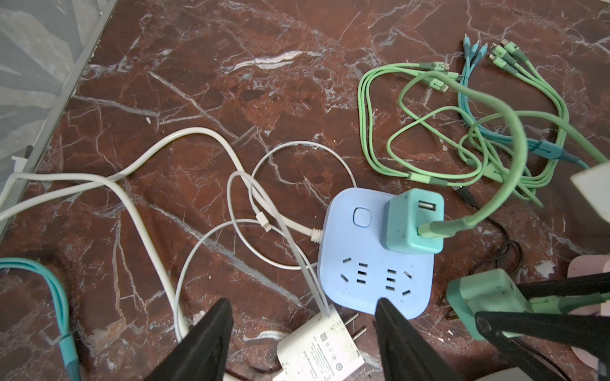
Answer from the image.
Farther from the gripper's fingertips: the green plug at column 481, row 297 or the teal plug at column 411, row 224?
Answer:
The green plug
Is the loose white charger at column 319, row 346 to the right of the teal plug at column 411, row 224 or to the left of it, in the image?
Answer:
Left
To place the loose white charger at column 319, row 346 at the teal plug at column 411, row 224, would a person move it down or up in the picture?
Answer:
Up
